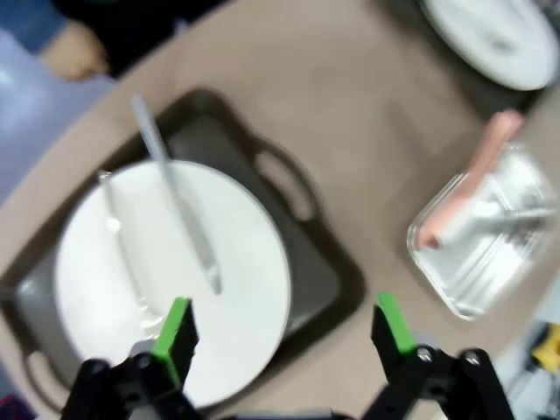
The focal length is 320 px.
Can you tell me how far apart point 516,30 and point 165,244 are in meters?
0.608

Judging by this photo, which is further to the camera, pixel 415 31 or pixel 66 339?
pixel 415 31

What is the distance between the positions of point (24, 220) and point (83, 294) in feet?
0.473

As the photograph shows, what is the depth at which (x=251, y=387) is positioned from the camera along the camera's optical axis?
1.013 ft

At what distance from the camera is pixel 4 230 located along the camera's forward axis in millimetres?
318

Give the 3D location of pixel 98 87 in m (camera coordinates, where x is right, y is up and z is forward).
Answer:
(-0.779, 0.549, 1.136)

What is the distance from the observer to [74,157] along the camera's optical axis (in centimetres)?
33.1

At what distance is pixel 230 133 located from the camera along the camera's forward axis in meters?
0.337

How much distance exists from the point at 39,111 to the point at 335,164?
1.472 metres

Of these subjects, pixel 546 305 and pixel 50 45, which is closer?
pixel 50 45

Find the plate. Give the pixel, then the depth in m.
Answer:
(237, 263), 0.306 m

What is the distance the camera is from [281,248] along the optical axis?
0.990 ft

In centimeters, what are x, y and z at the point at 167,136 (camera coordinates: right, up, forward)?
(-12.5, 8.8, 33.4)

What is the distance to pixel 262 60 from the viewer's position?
0.347 m

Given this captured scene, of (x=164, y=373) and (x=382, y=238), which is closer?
(x=164, y=373)

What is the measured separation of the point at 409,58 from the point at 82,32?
1.605 feet

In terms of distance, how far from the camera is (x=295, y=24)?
1.160 feet

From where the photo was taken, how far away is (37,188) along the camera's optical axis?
0.326 metres

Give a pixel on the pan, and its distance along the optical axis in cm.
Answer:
(491, 263), 32.3 cm
